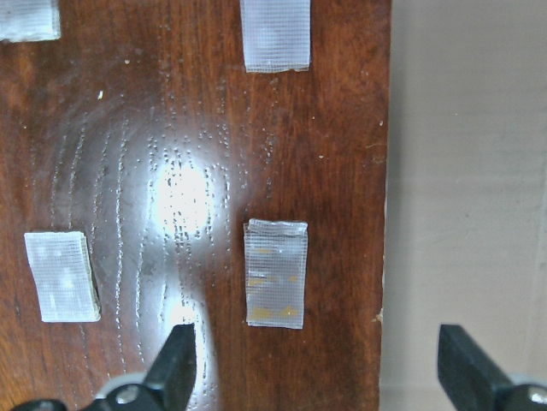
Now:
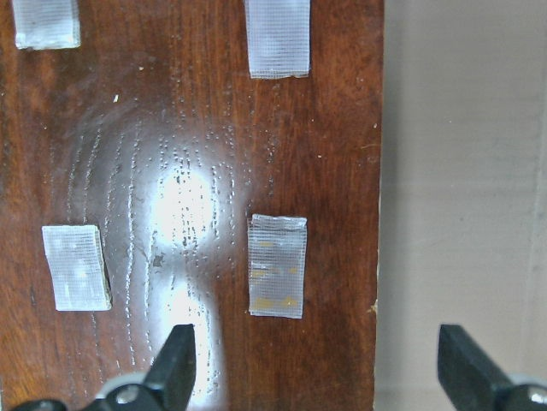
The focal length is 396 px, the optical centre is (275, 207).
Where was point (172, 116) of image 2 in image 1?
[161, 113]
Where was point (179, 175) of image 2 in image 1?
[171, 177]
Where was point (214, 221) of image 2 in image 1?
[208, 226]
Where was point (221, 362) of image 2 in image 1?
[218, 374]
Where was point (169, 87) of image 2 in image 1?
[158, 82]
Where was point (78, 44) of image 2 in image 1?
[58, 36]
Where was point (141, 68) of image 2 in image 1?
[127, 61]
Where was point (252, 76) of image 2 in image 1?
[248, 70]
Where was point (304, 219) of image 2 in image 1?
[305, 224]
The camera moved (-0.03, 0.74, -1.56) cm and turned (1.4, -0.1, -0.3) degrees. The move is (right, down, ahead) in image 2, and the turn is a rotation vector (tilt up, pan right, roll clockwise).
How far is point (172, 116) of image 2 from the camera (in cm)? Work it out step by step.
Same point in image 1: (161, 113)
Lens distortion: small
Without the rotation = (161, 113) rotated by (-1.4, 0.1, 0.3) degrees = (163, 123)
Parallax in x = 163 - 172 = -9 px, too small to triangulate
Depth: about 22.0 cm
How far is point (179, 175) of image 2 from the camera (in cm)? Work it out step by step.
Same point in image 1: (171, 177)
Lens distortion: small
Without the rotation = (171, 177) rotated by (-1.4, 0.1, 0.3) degrees = (172, 186)
Parallax in y = 186 - 175 = 11 px
Pixels from centre = 186 - 207 = -21 px
Depth = (focal length * move down - pixels from centre * move ahead) / parallax = (396 * 0.74 - (-21) * (-1.56)) / 11 = (293.04 - 32.76) / 11 = 260.28 / 11 = 23.7 cm
